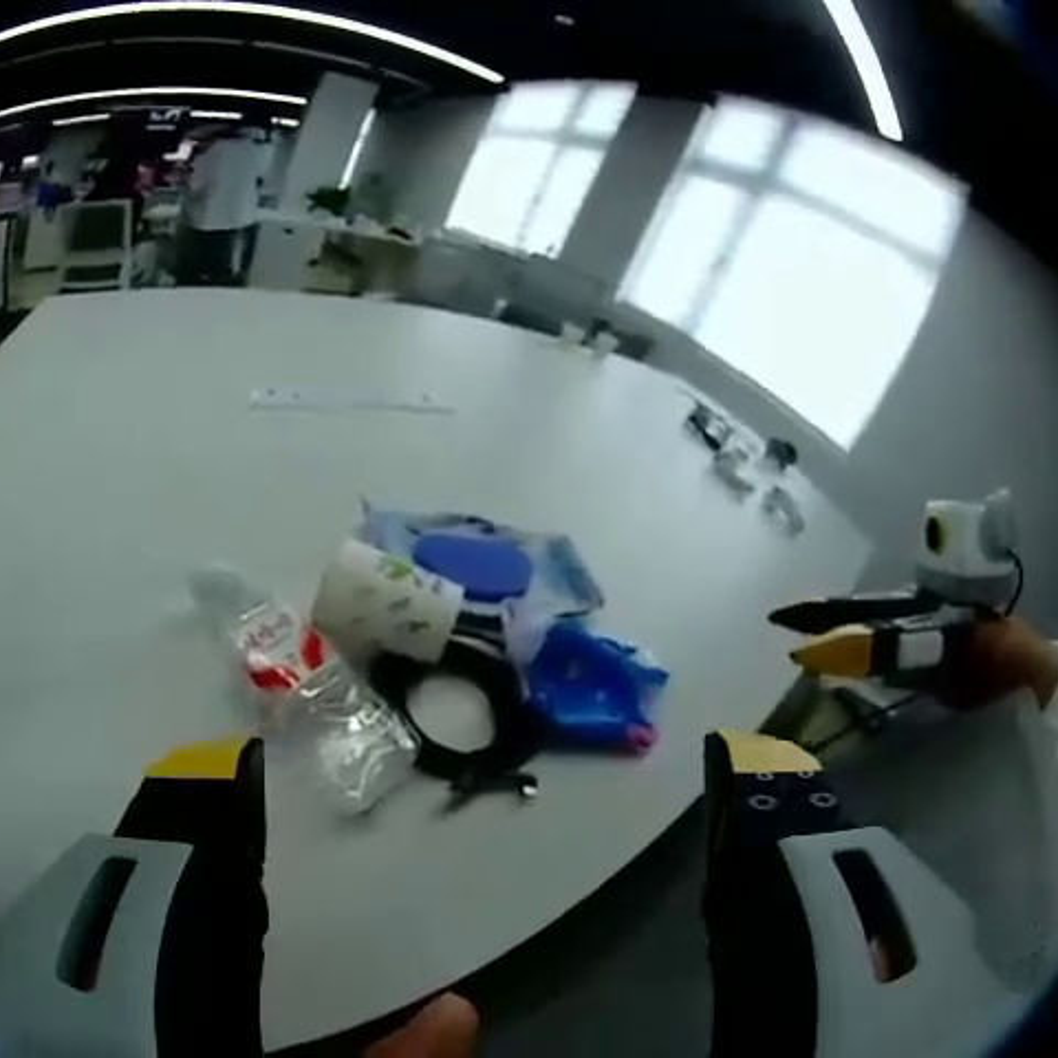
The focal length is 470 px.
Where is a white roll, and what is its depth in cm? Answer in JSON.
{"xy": [375, 605], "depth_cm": 26.1}
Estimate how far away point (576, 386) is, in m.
1.011
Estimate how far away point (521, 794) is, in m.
0.263
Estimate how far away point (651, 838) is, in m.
0.261
